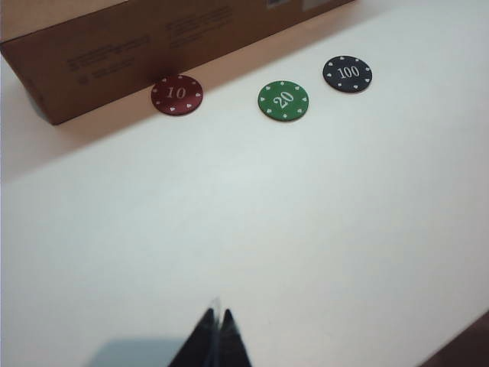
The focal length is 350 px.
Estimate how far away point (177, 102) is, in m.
0.256
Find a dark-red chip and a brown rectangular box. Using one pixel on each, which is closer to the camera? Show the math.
Dark-red chip: at (176, 95), depth ≈ 25.9 cm
Brown rectangular box: at (115, 46), depth ≈ 22.6 cm
Compare the depths: 22.6 < 25.9
Closer: brown rectangular box
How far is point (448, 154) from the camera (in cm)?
24.3
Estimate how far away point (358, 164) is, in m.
0.236
